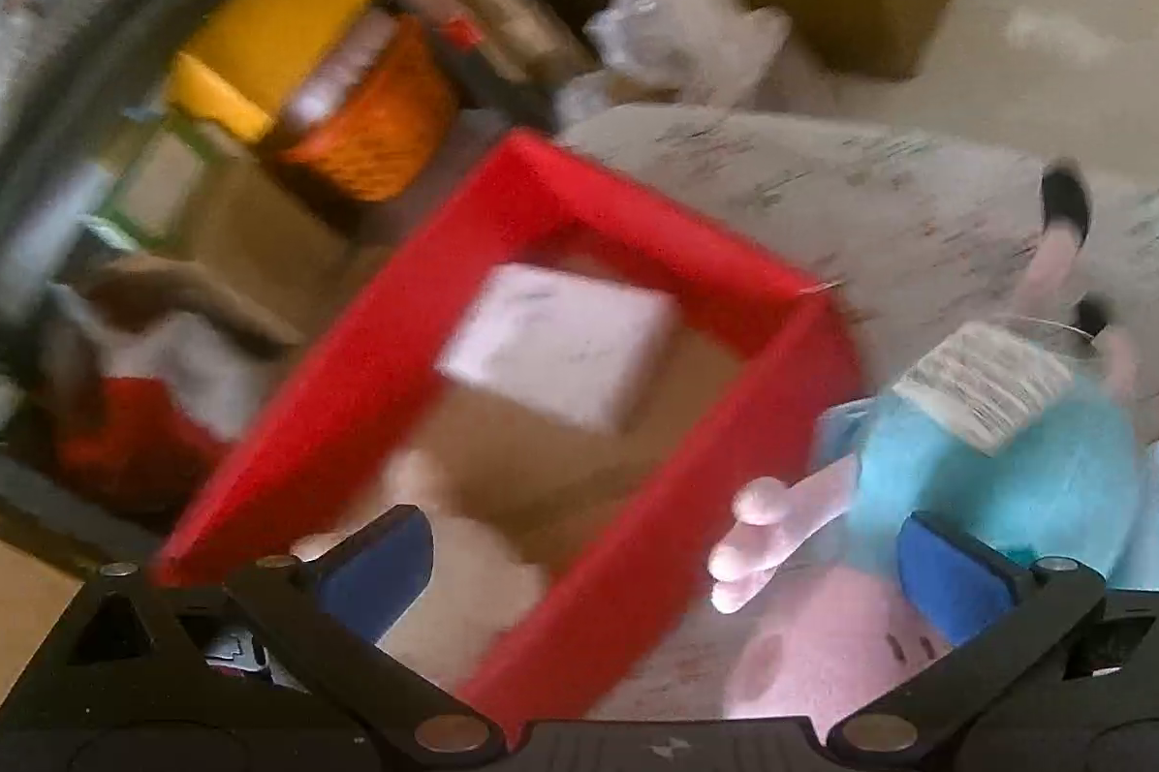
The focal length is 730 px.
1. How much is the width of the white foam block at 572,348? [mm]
Approx. 58 millimeters
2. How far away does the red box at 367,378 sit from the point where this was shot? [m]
Approx. 0.311 meters
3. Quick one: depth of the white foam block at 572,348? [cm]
Approx. 28.0 centimeters
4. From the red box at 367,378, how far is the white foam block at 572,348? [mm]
Approx. 106 millimeters
